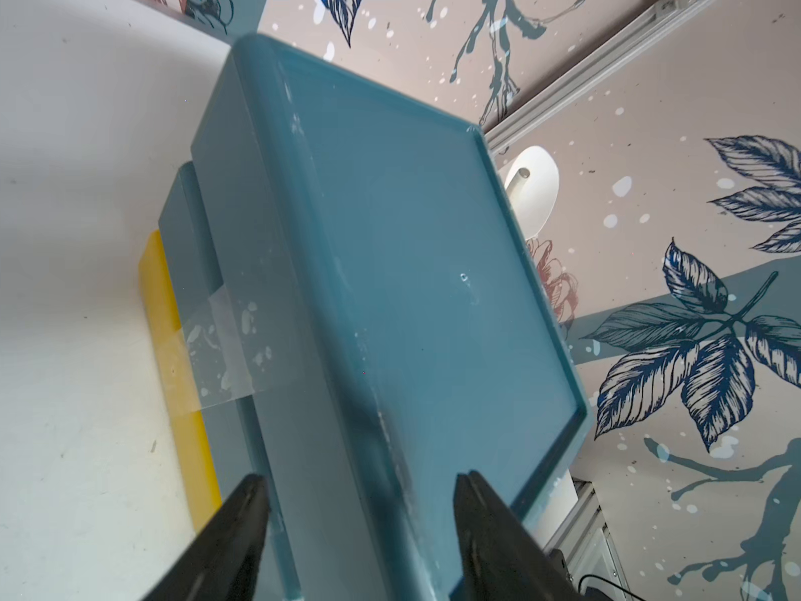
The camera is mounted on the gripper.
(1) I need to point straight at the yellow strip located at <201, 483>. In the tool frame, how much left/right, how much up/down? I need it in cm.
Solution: 10.7 centimetres left; 11.5 centimetres down
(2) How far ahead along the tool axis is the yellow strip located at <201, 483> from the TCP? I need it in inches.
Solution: 3.2 inches
